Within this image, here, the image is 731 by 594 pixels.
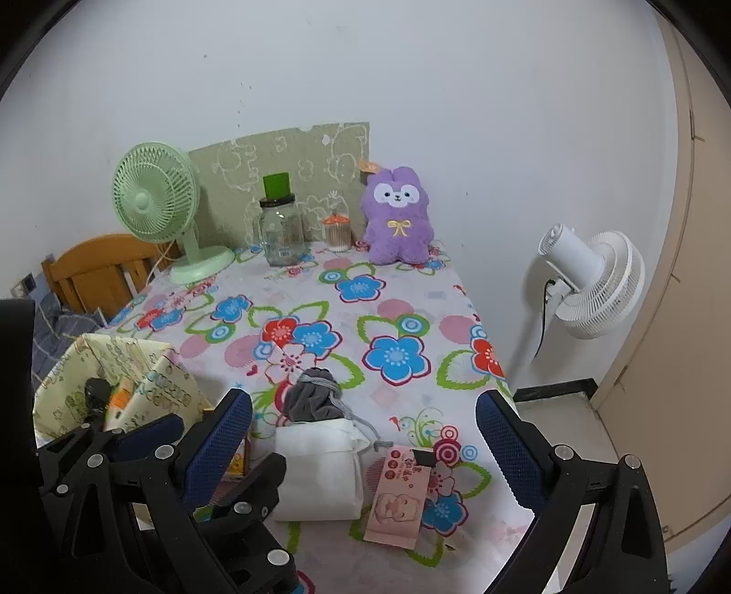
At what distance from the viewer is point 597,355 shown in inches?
35.48

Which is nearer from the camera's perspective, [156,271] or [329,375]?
[329,375]

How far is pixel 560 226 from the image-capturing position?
50.1 centimetres

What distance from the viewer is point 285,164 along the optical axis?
57.4 cm

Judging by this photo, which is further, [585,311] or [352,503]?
[585,311]

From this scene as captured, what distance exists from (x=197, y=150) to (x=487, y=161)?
2.341ft

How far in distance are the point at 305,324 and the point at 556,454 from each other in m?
0.366

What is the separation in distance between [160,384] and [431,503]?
250 millimetres

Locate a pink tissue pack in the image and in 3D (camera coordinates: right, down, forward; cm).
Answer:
(402, 494), at (3.2, 14.5, 19.1)

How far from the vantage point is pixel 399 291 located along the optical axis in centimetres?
46.0

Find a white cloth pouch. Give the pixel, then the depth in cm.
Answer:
(320, 475), 19.6 cm

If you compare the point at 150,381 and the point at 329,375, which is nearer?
the point at 150,381

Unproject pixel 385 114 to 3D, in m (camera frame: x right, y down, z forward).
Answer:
(0.050, -0.435, 0.503)

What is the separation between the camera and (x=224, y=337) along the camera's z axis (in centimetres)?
38.0

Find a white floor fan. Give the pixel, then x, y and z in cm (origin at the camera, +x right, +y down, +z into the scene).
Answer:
[590,283], at (52.2, -6.7, 49.0)

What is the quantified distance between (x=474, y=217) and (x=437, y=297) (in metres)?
0.323

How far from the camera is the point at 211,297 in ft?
1.574

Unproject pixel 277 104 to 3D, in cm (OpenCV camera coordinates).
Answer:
(-19.3, -47.1, 48.8)

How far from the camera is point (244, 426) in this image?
0.100 metres

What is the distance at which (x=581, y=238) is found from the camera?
0.630 metres
